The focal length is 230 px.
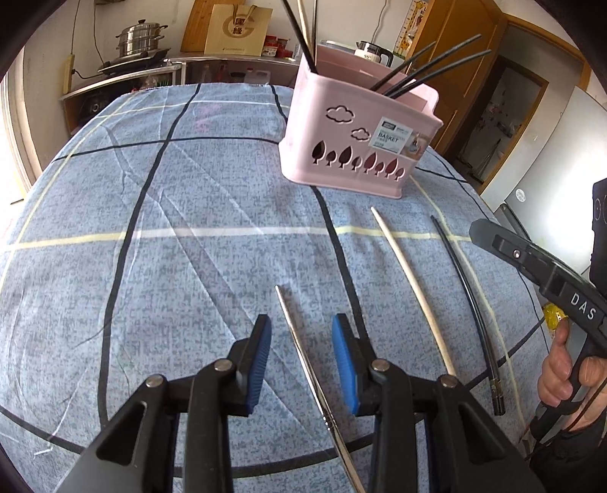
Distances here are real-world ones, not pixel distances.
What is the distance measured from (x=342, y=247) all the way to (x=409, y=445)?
0.508ft

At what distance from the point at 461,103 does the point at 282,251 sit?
1936mm

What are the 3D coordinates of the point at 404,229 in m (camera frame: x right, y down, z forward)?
(0.108, -0.032, 0.224)

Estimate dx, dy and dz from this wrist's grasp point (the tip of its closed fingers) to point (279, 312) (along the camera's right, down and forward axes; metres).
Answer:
(-0.013, -0.003, 0.011)

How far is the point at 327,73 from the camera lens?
16.8cm

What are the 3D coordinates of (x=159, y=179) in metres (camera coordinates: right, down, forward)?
(-0.134, -0.077, 0.182)

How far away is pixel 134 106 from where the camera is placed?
282 mm

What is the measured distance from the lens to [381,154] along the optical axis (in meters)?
0.210

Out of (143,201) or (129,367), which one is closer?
(129,367)

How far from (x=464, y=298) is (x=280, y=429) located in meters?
0.203

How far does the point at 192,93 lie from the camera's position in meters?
0.341

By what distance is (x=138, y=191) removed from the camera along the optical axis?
16.8cm

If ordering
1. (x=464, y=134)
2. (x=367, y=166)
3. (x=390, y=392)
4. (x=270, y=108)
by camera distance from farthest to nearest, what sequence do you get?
1. (x=464, y=134)
2. (x=270, y=108)
3. (x=367, y=166)
4. (x=390, y=392)

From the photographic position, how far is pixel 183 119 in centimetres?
26.3

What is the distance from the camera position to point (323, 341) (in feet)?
0.445

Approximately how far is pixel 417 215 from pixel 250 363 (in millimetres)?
243

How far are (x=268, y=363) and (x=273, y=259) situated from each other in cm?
7.1

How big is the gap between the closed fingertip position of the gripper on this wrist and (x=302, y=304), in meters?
0.018

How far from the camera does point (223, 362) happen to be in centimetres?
7.7

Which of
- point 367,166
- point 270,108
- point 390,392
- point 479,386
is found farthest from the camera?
point 270,108

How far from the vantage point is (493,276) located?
0.226m

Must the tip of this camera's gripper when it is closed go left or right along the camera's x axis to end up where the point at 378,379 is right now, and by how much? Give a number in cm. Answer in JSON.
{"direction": "right", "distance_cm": 2.8}

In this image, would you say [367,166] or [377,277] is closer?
[377,277]

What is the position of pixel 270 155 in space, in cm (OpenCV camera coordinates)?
(-3.4, -12.0, 24.5)

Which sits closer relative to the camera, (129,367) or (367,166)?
(129,367)

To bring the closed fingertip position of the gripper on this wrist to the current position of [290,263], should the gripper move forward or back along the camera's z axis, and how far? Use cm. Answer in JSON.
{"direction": "forward", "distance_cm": 3.3}

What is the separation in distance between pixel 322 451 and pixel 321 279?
11.3cm
